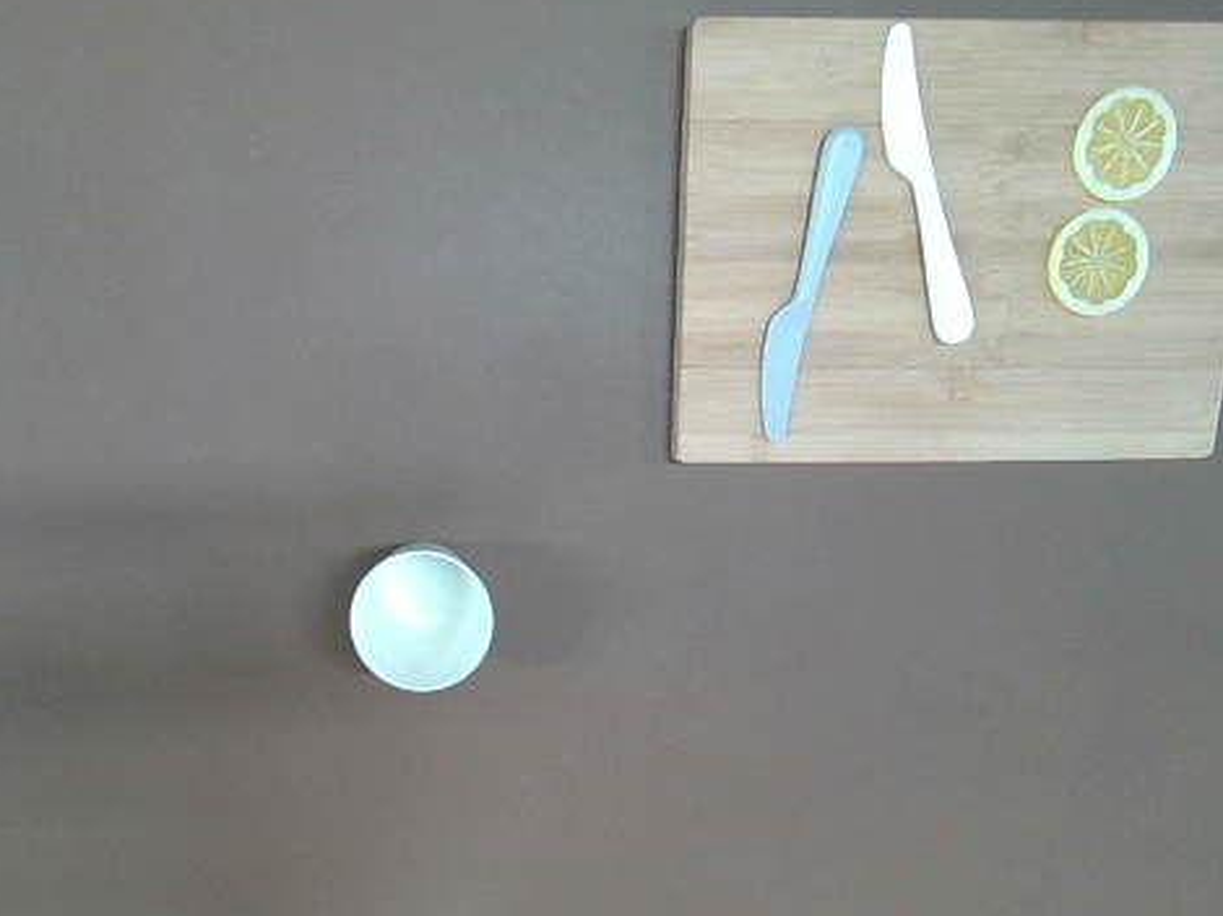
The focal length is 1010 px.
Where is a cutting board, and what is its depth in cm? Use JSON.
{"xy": [1047, 381], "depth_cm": 59.6}
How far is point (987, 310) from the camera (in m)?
0.58
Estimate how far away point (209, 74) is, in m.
0.54
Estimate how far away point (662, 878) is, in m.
0.67
